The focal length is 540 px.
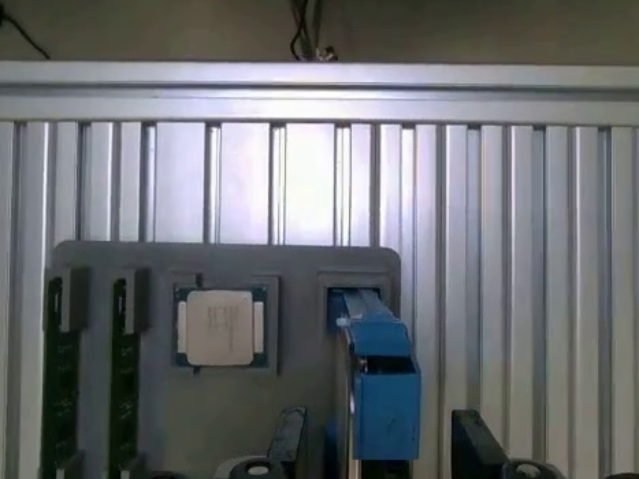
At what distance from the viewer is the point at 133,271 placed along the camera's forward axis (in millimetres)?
299

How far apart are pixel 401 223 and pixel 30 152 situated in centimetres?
22.9

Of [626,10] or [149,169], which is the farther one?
[626,10]

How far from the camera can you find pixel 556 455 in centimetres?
32.1

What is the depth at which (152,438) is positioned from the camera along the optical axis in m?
0.320

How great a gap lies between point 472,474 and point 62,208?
295mm

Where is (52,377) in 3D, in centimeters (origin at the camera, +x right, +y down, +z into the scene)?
(-14.6, 7.5, 30.1)

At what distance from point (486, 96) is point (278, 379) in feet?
0.690

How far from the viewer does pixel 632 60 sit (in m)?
1.125

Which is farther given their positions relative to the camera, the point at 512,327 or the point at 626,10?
the point at 626,10

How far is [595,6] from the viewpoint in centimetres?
112.9

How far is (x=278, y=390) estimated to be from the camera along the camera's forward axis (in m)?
0.318

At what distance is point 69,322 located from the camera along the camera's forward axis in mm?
298

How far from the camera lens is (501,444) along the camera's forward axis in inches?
12.66

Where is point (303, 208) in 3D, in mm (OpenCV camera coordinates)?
(-10, -19, 324)

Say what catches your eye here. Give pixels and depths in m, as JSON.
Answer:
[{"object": "square chip", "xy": [219, 327], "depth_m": 0.304}]

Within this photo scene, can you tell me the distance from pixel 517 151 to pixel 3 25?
4.088 ft

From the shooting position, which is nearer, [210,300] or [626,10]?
[210,300]
